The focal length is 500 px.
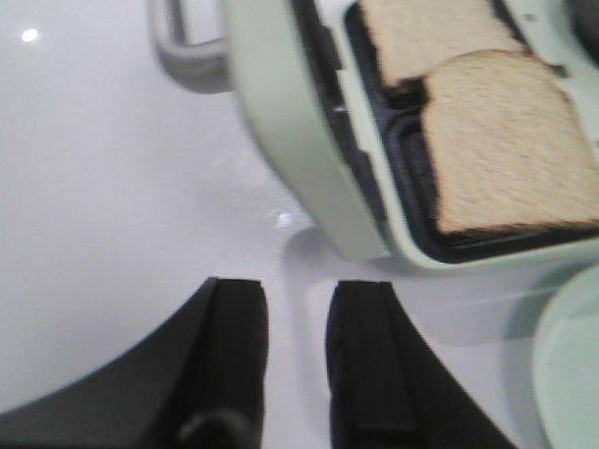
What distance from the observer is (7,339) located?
0.421 metres

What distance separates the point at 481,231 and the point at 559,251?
52 mm

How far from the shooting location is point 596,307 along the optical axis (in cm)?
35.4

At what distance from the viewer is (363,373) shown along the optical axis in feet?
0.270

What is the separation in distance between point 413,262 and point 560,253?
0.312 ft

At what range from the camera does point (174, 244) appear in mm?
436

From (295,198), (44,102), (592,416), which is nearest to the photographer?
(295,198)

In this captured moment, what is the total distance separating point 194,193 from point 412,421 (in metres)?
0.403

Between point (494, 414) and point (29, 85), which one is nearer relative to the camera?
point (494, 414)

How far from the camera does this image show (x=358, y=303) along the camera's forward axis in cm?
10.4

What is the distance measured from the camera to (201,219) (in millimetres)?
443

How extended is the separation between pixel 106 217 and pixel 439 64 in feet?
1.030

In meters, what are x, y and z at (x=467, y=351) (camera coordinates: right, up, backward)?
(0.119, -0.090, -0.361)

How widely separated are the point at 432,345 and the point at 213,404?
31.6 centimetres

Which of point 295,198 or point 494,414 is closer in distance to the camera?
point 295,198

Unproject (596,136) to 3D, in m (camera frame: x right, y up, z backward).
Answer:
(0.210, 0.062, -0.354)

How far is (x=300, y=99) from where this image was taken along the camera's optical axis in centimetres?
18.0

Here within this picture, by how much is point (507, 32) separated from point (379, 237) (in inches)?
7.87

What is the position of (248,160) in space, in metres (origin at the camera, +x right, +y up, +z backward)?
(-0.048, 0.060, -0.462)

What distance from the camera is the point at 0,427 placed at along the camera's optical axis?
6.2 centimetres

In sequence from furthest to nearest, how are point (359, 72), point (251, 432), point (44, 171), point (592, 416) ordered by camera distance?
point (44, 171)
point (359, 72)
point (592, 416)
point (251, 432)

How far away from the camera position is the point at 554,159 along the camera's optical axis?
0.330m

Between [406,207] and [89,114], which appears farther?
[89,114]
